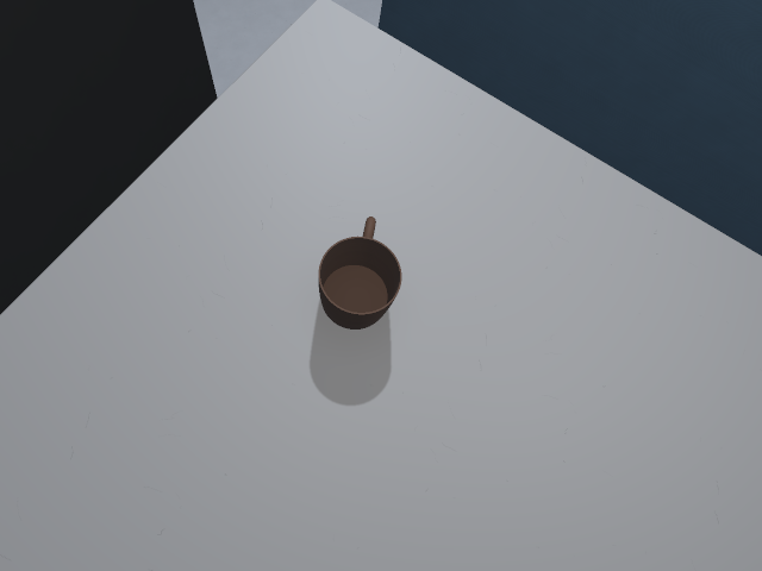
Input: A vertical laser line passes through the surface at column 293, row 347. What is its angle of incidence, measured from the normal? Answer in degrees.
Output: 0
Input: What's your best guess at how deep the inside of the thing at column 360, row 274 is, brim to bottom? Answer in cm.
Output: 6
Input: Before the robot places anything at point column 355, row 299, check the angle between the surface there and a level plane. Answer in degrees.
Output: 0
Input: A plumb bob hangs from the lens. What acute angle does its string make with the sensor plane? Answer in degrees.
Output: 69
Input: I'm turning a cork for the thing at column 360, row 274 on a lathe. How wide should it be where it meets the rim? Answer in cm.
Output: 7
